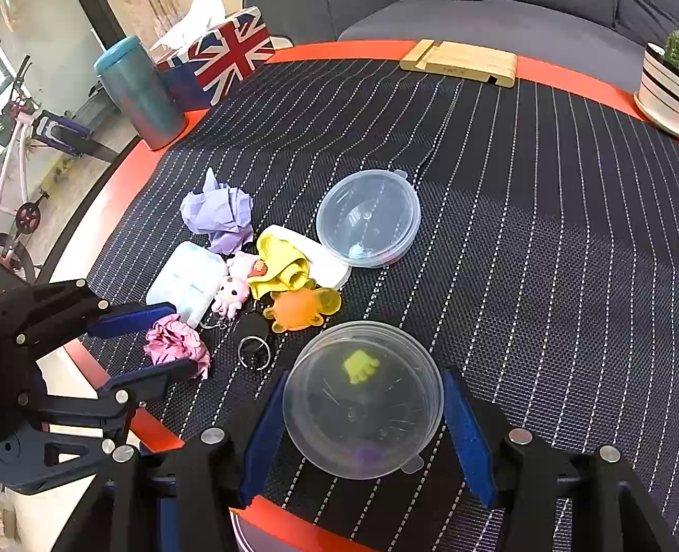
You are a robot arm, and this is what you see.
<question>Say whether the ball at (177, 341) is located less than 10 inches from the camera that shot this. Return a boolean.</question>
<answer>true</answer>
<question>Estimate depth: the surface at (447, 490). (Unit: inches)</question>
<answer>4.9 inches</answer>
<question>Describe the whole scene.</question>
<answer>Black robotic grippers with blue pads reach over a table covered by a dark cloth with pale dashed stripes. Two round clear containers sit near a cluster of small items, including crumpled paper and small toys. A tumbler, a tissue box, a wooden stand and a potted cactus are along the far side, with a grey sofa behind.</answer>
<question>What's the distance to the teal cup at (140, 92) from the camera position in inches?</question>
<answer>11.2 inches</answer>
<question>What's the depth to the surface at (195, 283) in inches?</question>
<answer>8.2 inches</answer>
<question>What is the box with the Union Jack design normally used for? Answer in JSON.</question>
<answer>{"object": "tissue box", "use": "holding and dispensing tissues"}</answer>
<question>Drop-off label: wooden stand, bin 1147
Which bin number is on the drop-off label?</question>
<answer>Bin 1147</answer>
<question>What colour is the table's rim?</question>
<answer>Orange-red</answer>
